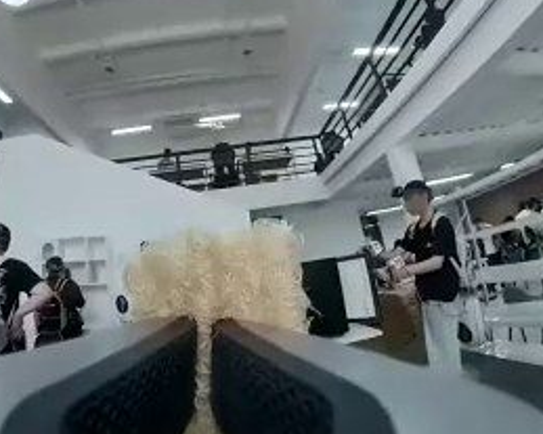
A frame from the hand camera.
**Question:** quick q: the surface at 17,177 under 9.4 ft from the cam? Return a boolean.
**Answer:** false

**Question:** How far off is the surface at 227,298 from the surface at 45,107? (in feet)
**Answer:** Best guess: 24.7 ft.

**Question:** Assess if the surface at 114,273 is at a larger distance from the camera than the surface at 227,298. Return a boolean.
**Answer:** true

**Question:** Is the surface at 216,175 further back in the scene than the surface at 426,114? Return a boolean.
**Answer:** true

